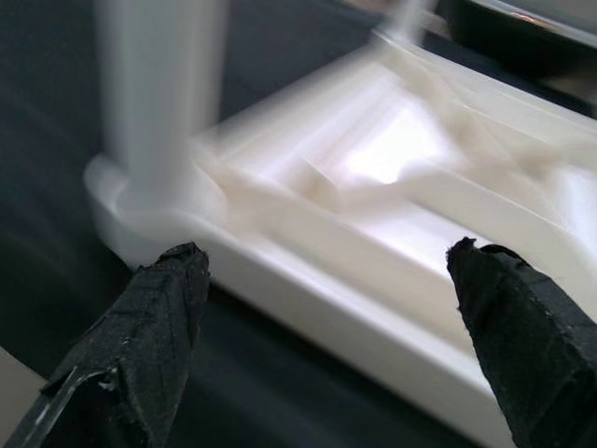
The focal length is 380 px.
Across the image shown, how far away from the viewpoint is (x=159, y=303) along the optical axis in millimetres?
73

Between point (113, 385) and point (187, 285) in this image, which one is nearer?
point (113, 385)

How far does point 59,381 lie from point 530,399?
0.268 ft

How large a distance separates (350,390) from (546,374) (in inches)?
3.64

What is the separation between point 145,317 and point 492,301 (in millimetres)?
73

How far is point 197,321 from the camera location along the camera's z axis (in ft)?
0.308

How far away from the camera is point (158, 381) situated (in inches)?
2.80

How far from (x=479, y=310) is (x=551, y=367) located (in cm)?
2.3

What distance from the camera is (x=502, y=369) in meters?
0.081

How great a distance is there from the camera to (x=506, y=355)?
0.080m

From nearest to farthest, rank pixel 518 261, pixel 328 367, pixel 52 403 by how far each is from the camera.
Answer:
1. pixel 52 403
2. pixel 518 261
3. pixel 328 367

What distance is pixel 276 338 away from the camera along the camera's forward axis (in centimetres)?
15.3

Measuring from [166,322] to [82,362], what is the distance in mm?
18

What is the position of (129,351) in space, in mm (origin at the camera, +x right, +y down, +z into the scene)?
(-28, 22, 62)

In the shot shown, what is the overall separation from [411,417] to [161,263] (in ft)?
0.372

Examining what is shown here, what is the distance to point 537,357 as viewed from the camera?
7.0 cm

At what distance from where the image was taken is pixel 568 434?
6.3cm

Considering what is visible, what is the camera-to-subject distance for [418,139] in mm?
276

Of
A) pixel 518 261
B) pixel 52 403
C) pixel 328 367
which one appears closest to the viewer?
pixel 52 403

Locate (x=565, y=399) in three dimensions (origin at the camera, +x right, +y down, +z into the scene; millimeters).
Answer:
(44, 30, 63)

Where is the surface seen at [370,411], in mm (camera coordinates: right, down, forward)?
(26, 73, 143)

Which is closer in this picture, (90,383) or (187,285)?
(90,383)
